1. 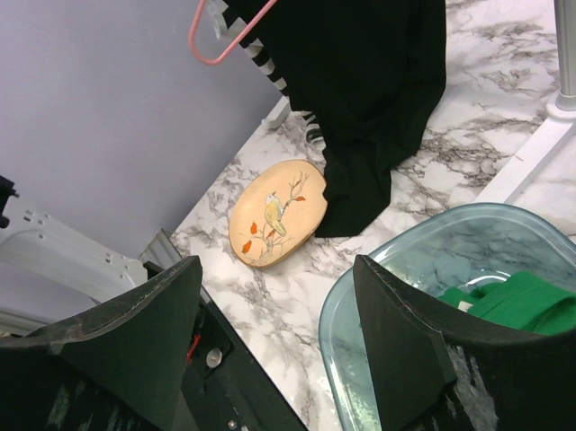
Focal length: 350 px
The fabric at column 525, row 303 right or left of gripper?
right
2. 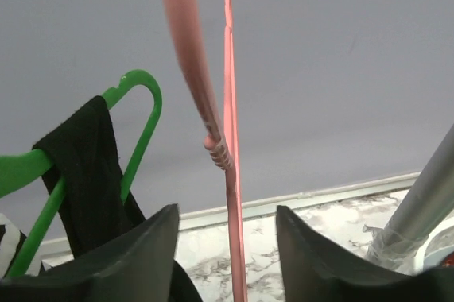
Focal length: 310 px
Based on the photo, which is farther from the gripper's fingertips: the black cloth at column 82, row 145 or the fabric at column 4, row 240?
the fabric
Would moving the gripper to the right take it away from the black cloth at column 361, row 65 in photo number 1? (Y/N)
N
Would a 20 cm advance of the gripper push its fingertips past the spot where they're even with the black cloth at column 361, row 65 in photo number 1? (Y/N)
N
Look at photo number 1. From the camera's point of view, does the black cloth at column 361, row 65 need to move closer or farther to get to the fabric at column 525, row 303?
closer
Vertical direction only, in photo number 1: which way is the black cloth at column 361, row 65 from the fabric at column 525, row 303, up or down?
up
